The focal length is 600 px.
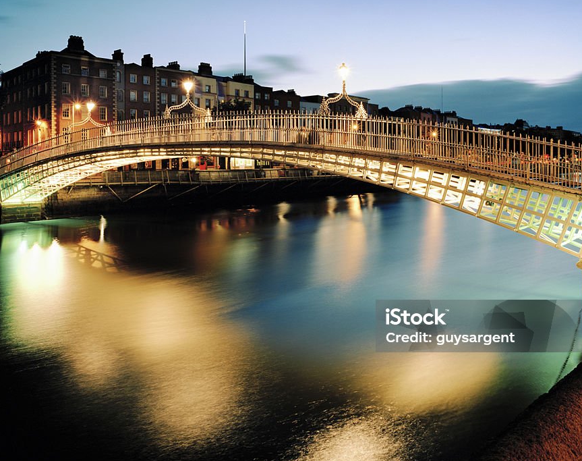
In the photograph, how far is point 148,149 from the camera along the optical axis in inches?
1101

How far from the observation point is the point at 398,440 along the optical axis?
25.6 feet

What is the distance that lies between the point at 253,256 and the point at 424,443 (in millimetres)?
17387

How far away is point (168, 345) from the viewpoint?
12.5 meters

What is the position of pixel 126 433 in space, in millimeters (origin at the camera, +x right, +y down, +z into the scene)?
(-2228, 2751, 8205)

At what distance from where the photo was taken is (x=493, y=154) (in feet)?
48.5

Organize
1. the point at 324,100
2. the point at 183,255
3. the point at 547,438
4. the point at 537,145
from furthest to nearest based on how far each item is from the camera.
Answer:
the point at 183,255 > the point at 324,100 > the point at 537,145 > the point at 547,438

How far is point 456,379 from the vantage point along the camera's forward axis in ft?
32.4

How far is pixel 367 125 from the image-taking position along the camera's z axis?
57.8ft

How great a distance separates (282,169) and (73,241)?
25.7m

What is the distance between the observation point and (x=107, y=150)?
29.2 m

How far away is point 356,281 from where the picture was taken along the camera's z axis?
19.7m

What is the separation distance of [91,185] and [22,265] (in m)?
18.5

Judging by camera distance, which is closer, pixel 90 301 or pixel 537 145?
pixel 537 145

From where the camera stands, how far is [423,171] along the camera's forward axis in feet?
60.9

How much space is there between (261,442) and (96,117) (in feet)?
176

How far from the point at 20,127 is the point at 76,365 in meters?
54.7

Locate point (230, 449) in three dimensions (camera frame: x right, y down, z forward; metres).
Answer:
(-0.77, 2.80, 7.69)

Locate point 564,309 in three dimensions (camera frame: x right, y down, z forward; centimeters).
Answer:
(663, 191, 1441)

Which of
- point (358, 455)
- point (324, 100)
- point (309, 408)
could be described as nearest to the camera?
point (358, 455)

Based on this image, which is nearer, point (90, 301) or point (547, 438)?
point (547, 438)

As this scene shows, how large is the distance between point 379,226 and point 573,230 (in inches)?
836

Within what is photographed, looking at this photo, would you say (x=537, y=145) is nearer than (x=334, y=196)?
Yes
